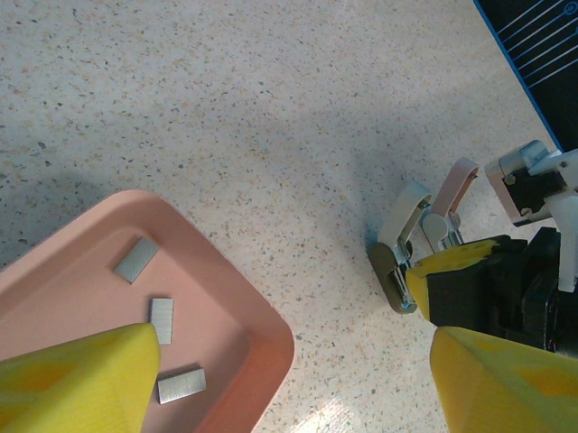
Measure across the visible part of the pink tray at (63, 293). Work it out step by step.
True size ≈ 13.4 cm
Edge pixels: (30, 252), (282, 380)
Size in the image = √((282 − 30)² + (380 − 252)²) = 283 px
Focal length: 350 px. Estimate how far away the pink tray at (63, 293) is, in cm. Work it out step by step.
Depth = focal length × true size ÷ size in the image = 350 × 13.4 ÷ 283 = 16.6 cm
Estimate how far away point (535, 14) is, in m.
0.57
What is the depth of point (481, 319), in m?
0.21
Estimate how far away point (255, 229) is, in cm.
25.3
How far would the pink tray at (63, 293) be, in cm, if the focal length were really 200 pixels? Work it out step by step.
Depth = focal length × true size ÷ size in the image = 200 × 13.4 ÷ 283 = 9.5 cm
